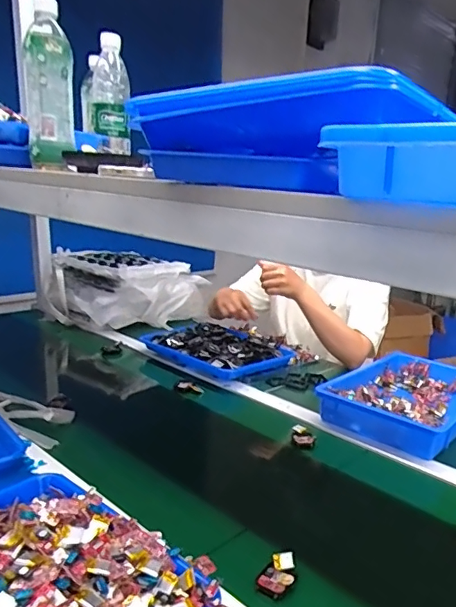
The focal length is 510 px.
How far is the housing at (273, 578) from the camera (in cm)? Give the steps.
Endpoints: (293, 553), (264, 594)
True span ≈ 5.7 cm
Span in the image = sqrt((293 - 264)^2 + (594 - 553)^2) = 50 px
Depth = focal length * true span / span in the image = 510 * 5.7 / 50 = 58.1 cm
